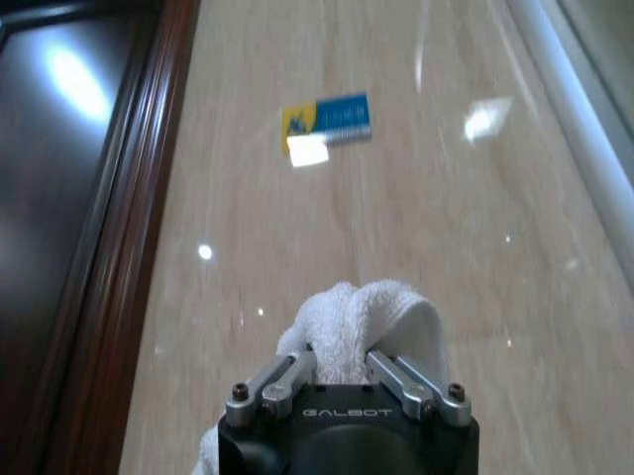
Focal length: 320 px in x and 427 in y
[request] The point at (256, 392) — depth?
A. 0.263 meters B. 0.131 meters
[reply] B.
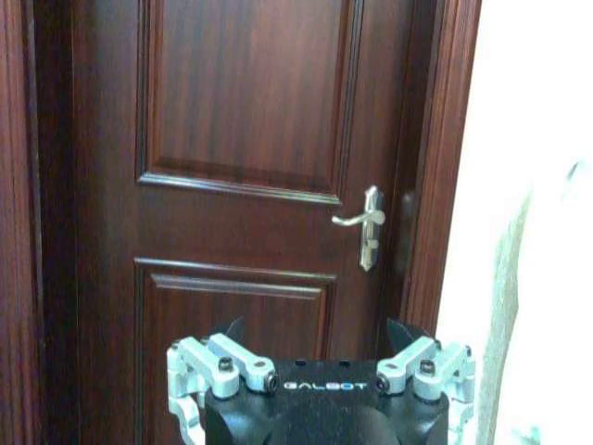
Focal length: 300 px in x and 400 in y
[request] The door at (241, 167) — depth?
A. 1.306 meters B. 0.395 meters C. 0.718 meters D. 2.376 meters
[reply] C.
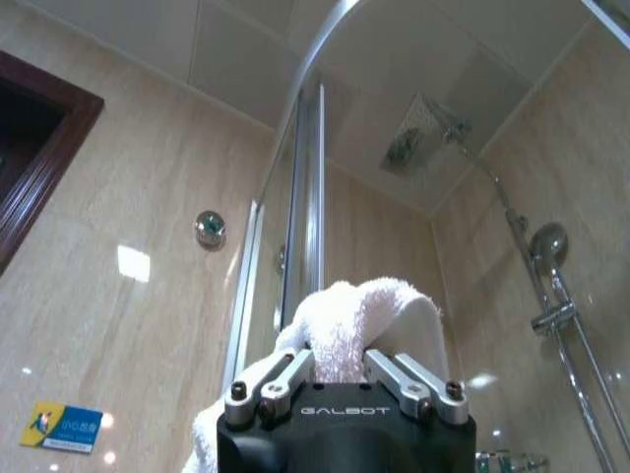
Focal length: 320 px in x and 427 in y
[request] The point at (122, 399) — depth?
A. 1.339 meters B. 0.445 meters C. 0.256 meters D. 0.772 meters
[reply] D.
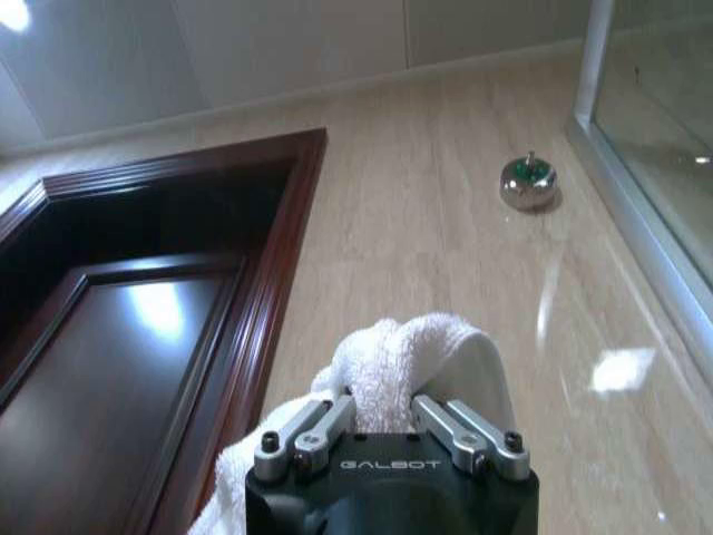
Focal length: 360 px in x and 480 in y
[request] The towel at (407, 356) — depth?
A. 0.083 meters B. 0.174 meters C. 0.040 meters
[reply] B.
